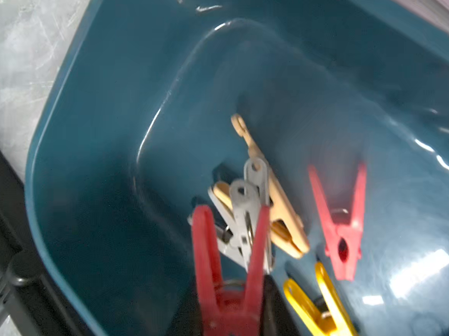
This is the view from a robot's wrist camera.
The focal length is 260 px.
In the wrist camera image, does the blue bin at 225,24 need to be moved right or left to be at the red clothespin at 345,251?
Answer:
Right.
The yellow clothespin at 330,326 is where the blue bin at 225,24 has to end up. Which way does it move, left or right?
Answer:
Right.
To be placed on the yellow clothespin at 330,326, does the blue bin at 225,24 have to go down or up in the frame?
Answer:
Down.
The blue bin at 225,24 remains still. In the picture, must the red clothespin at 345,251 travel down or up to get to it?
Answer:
Up.
